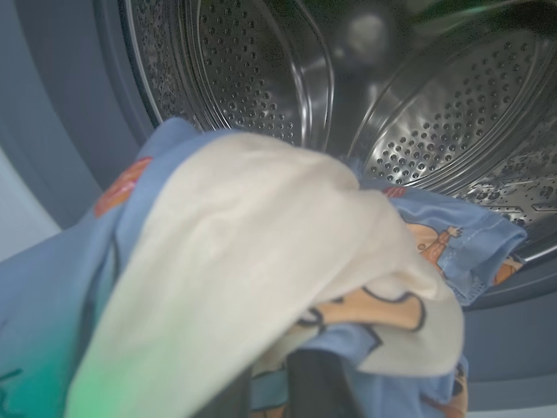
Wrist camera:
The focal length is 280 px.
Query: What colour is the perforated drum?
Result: Silver-grey
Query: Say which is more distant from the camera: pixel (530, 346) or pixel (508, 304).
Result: Pixel (508, 304)
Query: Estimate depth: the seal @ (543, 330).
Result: Around 0.138m
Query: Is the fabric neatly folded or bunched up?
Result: It's bunched up in a loose heap.
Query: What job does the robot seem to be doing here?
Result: It seems to be moving laundry into or out of a front-loading washer or dryer.
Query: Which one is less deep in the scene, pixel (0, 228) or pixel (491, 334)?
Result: Pixel (0, 228)
